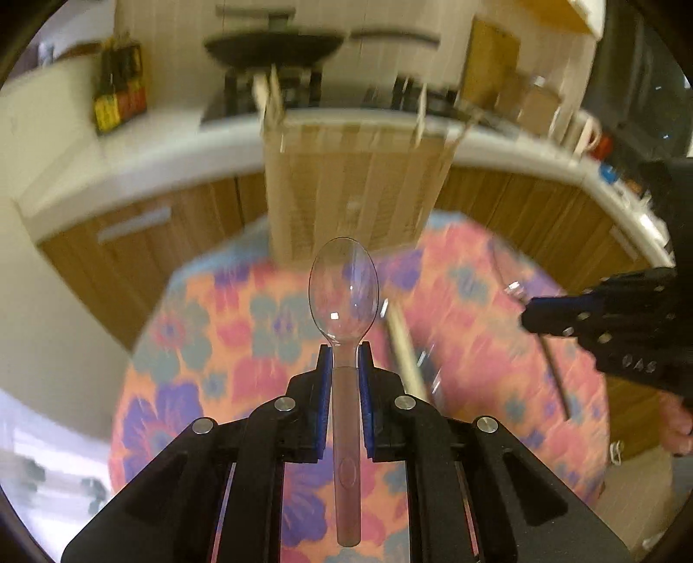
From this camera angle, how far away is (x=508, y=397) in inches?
8.75

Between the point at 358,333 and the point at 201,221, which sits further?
the point at 201,221

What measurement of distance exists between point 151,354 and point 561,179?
100.5cm

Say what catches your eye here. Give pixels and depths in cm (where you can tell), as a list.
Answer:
- clear spoon [344,295]
- basket [353,195]: 23.5 cm

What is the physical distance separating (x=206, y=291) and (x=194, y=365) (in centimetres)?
8.4

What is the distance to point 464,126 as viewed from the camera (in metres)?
0.439

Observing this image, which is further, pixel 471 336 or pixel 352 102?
pixel 352 102

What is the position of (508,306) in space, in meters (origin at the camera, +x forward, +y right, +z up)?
(0.300, 0.211, -0.025)

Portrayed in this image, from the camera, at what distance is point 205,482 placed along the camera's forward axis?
0.048 m

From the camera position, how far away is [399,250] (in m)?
0.328

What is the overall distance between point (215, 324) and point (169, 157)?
22.4 centimetres

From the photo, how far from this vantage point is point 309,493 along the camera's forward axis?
0.158 m

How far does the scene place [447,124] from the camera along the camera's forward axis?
0.426 metres

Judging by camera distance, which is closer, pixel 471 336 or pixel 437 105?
pixel 471 336

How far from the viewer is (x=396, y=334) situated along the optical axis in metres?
0.244

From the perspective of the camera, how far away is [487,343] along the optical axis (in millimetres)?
262

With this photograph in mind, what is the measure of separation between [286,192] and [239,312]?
12.5 cm

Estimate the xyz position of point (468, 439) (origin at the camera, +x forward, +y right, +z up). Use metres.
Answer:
(0.066, 0.038, -0.047)
